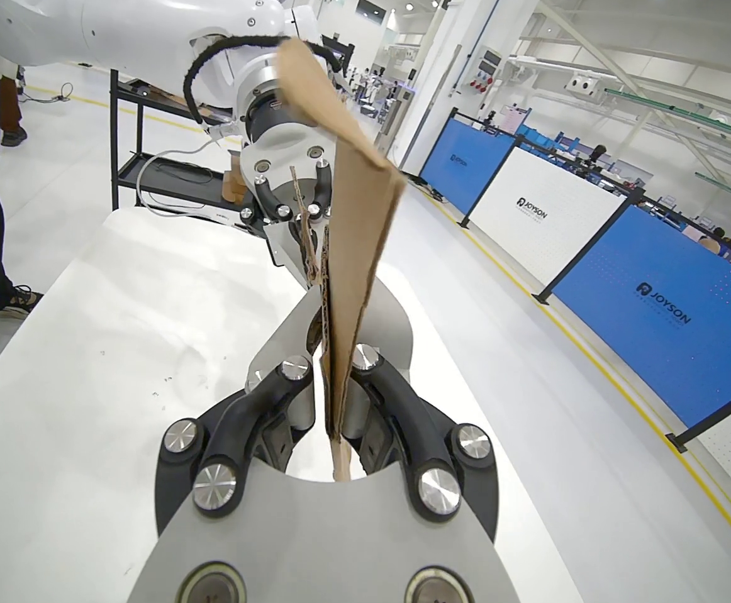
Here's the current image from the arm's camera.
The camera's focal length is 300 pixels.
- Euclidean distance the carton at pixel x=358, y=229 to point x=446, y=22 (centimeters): 452
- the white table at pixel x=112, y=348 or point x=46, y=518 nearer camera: point x=46, y=518
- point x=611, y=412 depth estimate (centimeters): 190
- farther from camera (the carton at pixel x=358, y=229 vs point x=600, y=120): point x=600, y=120
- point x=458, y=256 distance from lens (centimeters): 282
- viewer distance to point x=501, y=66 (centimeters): 333
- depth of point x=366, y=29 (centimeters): 454
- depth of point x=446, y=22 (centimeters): 323
